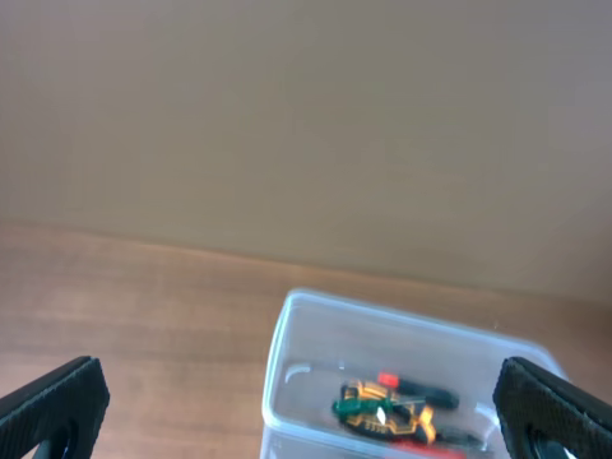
> From where this photo was taken, how far away is the spot at pixel (347,425)? (in mm)
410 mm
> From where this photo was taken, how far away is the spot at pixel (509,51)? (in mm)
574 mm
> From where this photo was taken, how far away is the spot at pixel (537,343)? (in mm)
657 mm
> From where this photo was taken, how far away is the spot at pixel (476,301)? (in mm)
730 mm
> From where this photo was taken, how far away is the spot at pixel (52,366)? (in mm)
439 mm
